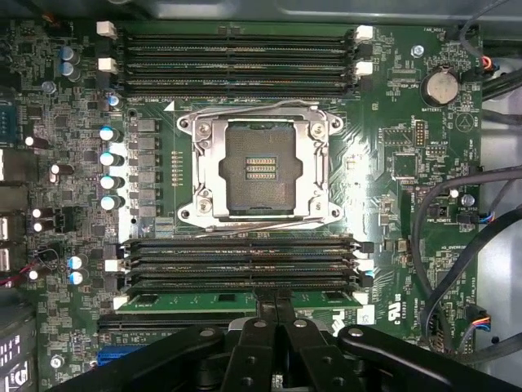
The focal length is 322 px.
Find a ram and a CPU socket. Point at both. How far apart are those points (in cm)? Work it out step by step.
Ram: pixel (189, 300), depth ≈ 18.6 cm
CPU socket: pixel (259, 163), depth ≈ 19.9 cm
Difference in the image plane ≈ 9.1 cm
Depth difference = 19.9 − 18.6 = 1.3 cm
Total distance = √(difference in the image plane² + depth difference²) = √(9.1² + 1.3²) = 9.2 cm
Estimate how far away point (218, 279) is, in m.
0.20
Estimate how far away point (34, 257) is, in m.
0.18
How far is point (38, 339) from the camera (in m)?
0.20
